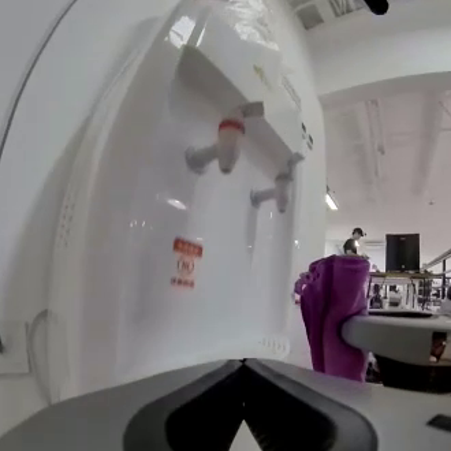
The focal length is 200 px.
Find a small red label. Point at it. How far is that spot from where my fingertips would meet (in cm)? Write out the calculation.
Where the fingertips would meet: pixel (255, 347), depth ≈ 11.0 cm
Small red label: pixel (189, 261), depth ≈ 19.6 cm
Forward = object depth − fingertip depth = 19.6 − 11.0 = 8.6 cm
Right of the fingertips ≈ -5.8 cm
Down from the fingertips ≈ -4.5 cm
Distance = √(forward² + right² + down²) = √(8.6² + (-5.8)² + (-4.5)²) = 11.3 cm
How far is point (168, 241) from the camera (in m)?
0.178
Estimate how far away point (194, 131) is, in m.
0.197
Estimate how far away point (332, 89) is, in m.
1.446
